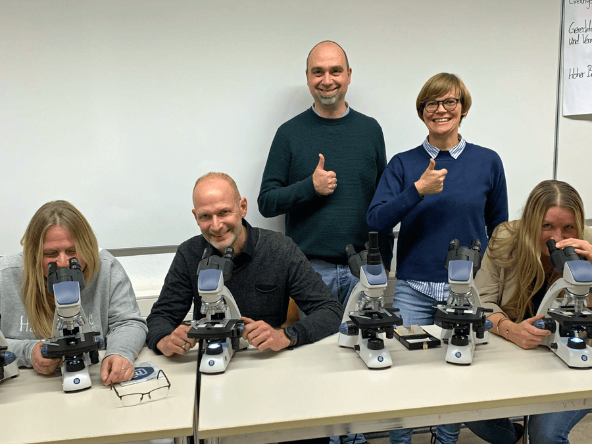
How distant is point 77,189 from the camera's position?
2.84m

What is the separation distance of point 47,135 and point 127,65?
0.58 metres

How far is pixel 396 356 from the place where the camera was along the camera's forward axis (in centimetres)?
190

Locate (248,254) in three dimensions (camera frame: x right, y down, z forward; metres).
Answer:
(-0.20, 0.14, 2.13)

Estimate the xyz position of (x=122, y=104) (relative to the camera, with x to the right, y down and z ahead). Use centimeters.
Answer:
(-96, -65, 281)

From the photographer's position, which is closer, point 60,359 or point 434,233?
point 60,359

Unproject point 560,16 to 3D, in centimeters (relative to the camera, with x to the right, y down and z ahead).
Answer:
(161, -126, 318)

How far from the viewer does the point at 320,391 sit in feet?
5.36

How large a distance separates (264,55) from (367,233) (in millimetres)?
1168

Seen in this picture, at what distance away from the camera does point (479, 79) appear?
3.18m

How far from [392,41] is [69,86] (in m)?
1.85

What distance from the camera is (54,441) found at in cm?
137

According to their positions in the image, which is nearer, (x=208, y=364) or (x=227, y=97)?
(x=208, y=364)

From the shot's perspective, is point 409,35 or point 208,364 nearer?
point 208,364

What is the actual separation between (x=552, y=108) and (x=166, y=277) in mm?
2609

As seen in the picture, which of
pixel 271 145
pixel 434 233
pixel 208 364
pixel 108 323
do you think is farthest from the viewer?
pixel 271 145

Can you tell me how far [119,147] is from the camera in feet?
9.33

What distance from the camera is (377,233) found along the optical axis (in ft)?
5.81

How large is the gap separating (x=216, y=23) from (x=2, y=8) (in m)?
1.11

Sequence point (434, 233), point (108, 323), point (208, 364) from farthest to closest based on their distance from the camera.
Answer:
point (434, 233) → point (108, 323) → point (208, 364)

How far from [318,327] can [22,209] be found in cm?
184

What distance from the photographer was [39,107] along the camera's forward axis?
2734mm

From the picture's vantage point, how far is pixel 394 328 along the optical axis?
2070 millimetres
